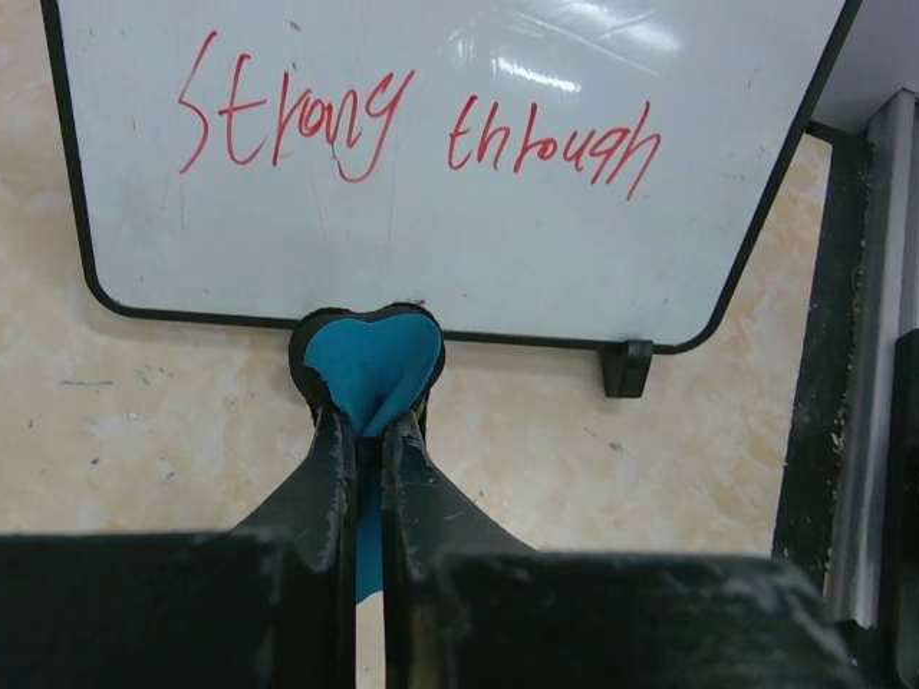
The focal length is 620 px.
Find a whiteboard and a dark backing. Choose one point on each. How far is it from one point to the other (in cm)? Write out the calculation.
Whiteboard: at (445, 244), depth ≈ 27.4 cm
Dark backing: at (303, 369), depth ≈ 13.4 cm
Offset in the image plane ≈ 6.8 cm
Depth offset = 27.4 - 13.4 = 14.0 cm
Total distance = √(offset in the image plane² + depth offset²) = √(6.8² + 14.0²) = 15.6 cm
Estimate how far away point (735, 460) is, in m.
0.314
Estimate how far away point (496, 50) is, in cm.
23.5
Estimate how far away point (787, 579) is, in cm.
3.3
